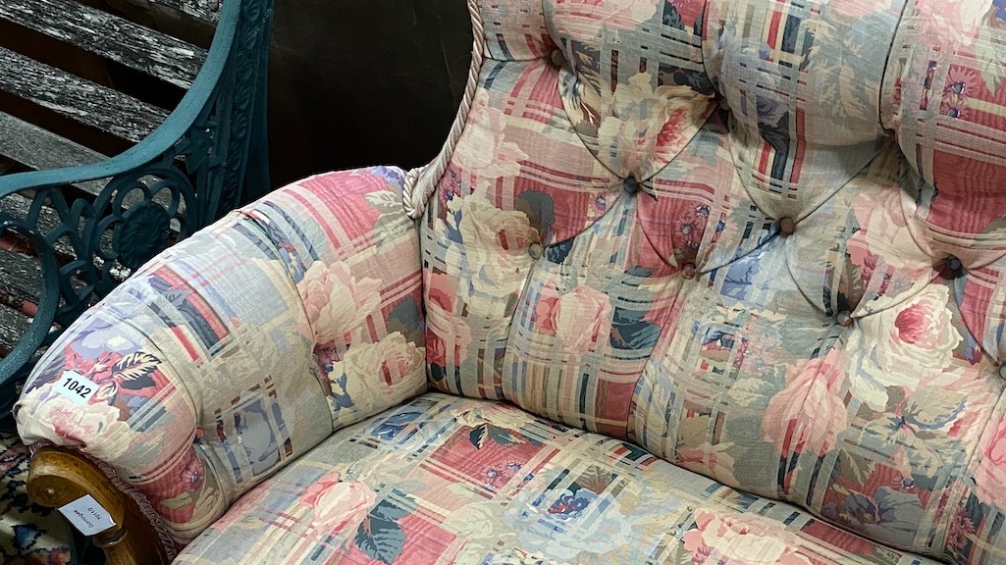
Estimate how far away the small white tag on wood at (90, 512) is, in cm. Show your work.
Opposite edges: (58, 510), (115, 525)
Physical size ≈ 5.3 cm
Size in pixels = √((115 − 58)² + (525 − 510)²) = 59 px
Focal length ≈ 1070 px
Distance = focal length × physical size / size in pixels = 1070 × 5.3 / 59 = 96.1 cm
